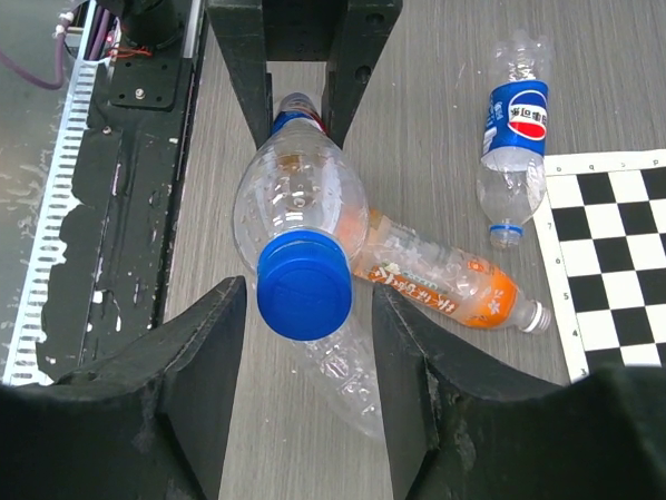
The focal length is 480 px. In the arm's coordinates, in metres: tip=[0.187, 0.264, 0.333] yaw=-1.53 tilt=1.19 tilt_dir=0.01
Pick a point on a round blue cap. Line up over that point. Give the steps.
Round blue cap: at (304, 275)
Where the gripper would land: (305, 291)
Offset right in the image ≈ -0.001 m
Offset up in the image ≈ 0.003 m
Image right, in the arm's axes = (cos(yaw), sin(yaw)) = (cos(-1.53), sin(-1.53)) = (0.041, -0.999)
Image up, in the arm's axes = (-sin(yaw), cos(yaw)) = (0.999, 0.041)
Move = offset right × image right + offset up × image up = -0.001 × (0.041, -0.999) + 0.003 × (0.999, 0.041) = (0.003, 0.001) m
Target = tip + move = (0.187, 0.264) + (0.003, 0.001) = (0.190, 0.265) m
Distance to move = √(0.003² + 0.001²) = 0.003 m
Lined up to begin with (within 0.02 m)? 0.003 < 0.02, so yes
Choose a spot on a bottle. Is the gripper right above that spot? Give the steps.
Bottle: at (511, 172)
Where the gripper would land: (305, 291)
Offset right in the image ≈ 0.209 m
Offset up in the image ≈ 0.171 m
Image right, in the arm's axes = (cos(yaw), sin(yaw)) = (cos(-1.53), sin(-1.53)) = (0.041, -0.999)
Image up, in the arm's axes = (-sin(yaw), cos(yaw)) = (0.999, 0.041)
Move = offset right × image right + offset up × image up = 0.209 × (0.041, -0.999) + 0.171 × (0.999, 0.041) = (0.179, -0.202) m
Target = tip + move = (0.187, 0.264) + (0.179, -0.202) = (0.366, 0.062) m
Distance to move = √(0.179² + (-0.202)²) = 0.270 m
Lined up (within 0.02 m)? 0.270 ≥ 0.02, so no
